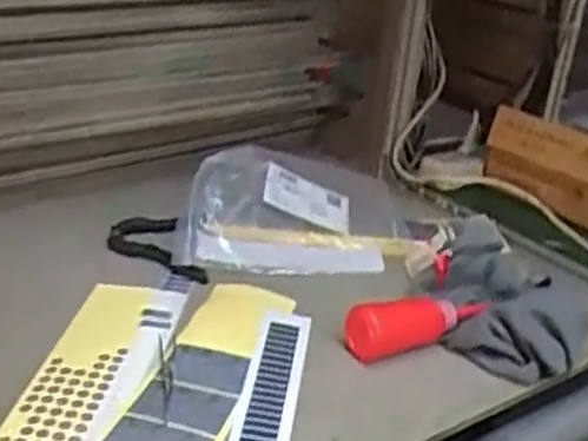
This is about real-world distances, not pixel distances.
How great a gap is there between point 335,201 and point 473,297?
0.807 ft

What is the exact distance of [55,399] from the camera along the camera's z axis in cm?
63.0

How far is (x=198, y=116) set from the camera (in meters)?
1.149

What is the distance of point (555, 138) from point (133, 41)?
0.605 metres

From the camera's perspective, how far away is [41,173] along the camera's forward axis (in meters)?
0.936

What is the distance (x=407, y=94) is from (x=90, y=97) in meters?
0.466

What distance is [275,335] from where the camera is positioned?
2.473 feet

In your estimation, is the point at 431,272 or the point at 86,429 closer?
the point at 86,429

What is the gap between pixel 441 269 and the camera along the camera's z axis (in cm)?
81.3

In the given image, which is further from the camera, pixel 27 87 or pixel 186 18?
pixel 186 18

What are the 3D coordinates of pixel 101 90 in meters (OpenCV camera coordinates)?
(-0.241, -0.163, 1.025)

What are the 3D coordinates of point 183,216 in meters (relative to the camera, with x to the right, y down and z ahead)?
(-0.125, -0.005, 0.923)

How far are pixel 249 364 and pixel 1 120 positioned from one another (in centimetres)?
38.6

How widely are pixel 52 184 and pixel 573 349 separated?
59.5cm

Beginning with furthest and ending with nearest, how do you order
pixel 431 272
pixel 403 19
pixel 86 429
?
pixel 403 19 > pixel 431 272 > pixel 86 429

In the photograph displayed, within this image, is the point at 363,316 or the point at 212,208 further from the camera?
the point at 212,208

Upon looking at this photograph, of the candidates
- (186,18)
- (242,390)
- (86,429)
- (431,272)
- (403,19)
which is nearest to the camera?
(86,429)

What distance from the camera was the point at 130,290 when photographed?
2.580ft

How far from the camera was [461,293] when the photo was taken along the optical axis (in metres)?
0.834

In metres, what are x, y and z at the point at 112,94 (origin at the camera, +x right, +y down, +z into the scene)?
(-0.232, -0.160, 1.043)

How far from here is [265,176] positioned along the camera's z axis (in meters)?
1.003

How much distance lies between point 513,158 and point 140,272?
0.586 metres

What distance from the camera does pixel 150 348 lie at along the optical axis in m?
0.712
